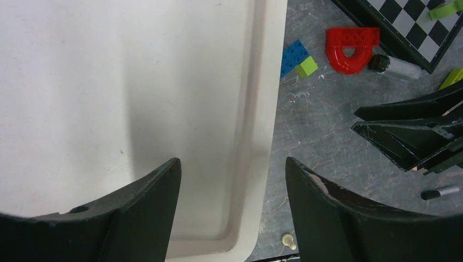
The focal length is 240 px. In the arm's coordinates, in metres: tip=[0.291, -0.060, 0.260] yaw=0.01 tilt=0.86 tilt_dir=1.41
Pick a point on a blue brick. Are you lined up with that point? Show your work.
Blue brick: pixel (295, 53)
Where the gripper would land if lowered vertically: (229, 158)
Offset right in the image ~ 0.141 m
Offset up in the image ~ 0.135 m
Image right, in the arm's axes = (cos(yaw), sin(yaw)) = (cos(0.01), sin(0.01)) = (1.000, 0.010)
Image up, in the arm's axes = (-sin(yaw), cos(yaw)) = (-0.010, 1.000)
Move = offset right * image right + offset up * image up = 0.141 * (1.000, 0.010) + 0.135 * (-0.010, 1.000) = (0.140, 0.136) m
New position = tip + move = (0.291, -0.060) + (0.140, 0.136) = (0.431, 0.076) m
Length of the move = sqrt(0.140**2 + 0.136**2) = 0.195 m
Lined up (within 0.02 m)? 0.195 >= 0.02, so no
